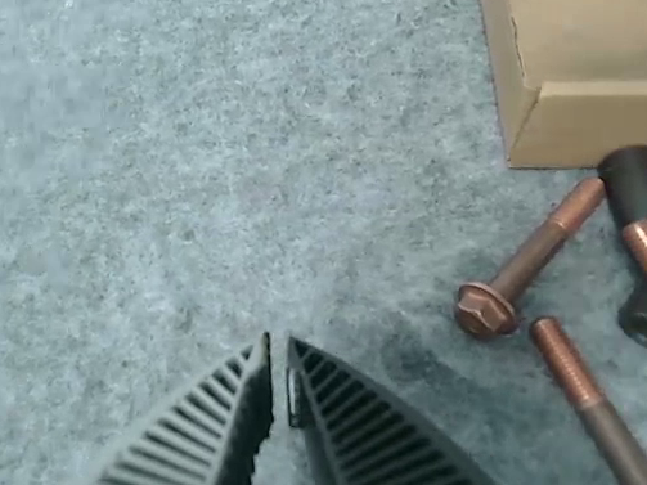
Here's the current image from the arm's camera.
closest between the point at (116, 481) and the point at (37, 138) - The point at (116, 481)
depth of the point at (108, 471) - 3 inches
the point at (587, 88) camera range - 7 inches
depth of the point at (546, 152) - 8 inches
